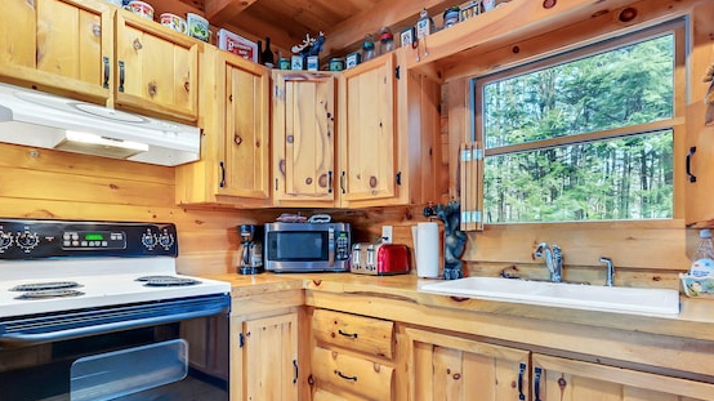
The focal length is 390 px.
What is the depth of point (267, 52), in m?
2.43
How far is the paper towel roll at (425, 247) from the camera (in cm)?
206.2
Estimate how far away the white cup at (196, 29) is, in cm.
202.3
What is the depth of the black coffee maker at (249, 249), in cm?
234.2
